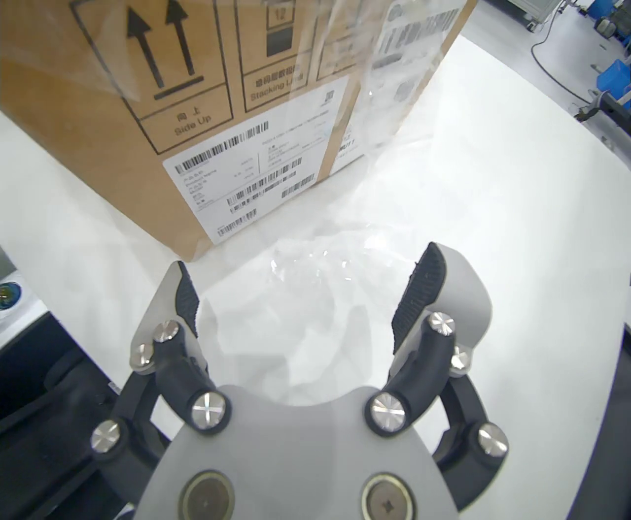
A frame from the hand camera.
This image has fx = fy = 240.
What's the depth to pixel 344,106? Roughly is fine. 14 cm
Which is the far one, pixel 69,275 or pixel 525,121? Pixel 525,121
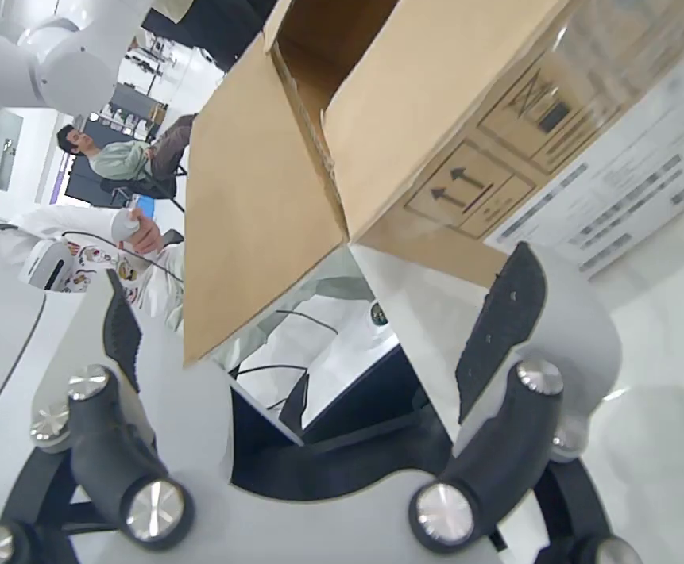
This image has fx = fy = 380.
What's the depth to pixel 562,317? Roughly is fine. 8 cm
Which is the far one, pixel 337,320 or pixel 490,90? Pixel 337,320
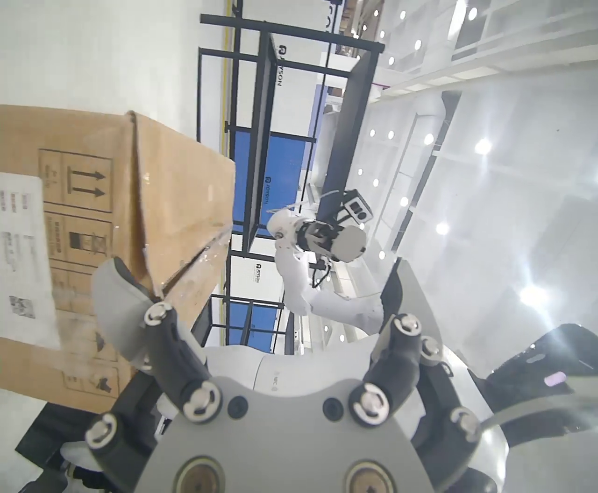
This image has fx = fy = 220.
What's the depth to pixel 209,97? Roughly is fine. 230 cm
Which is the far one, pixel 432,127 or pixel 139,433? Pixel 432,127
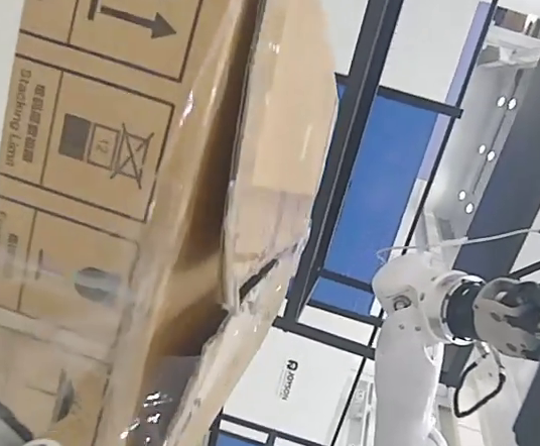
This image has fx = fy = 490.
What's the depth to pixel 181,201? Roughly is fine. 14 cm
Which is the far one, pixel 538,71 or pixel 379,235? Pixel 379,235
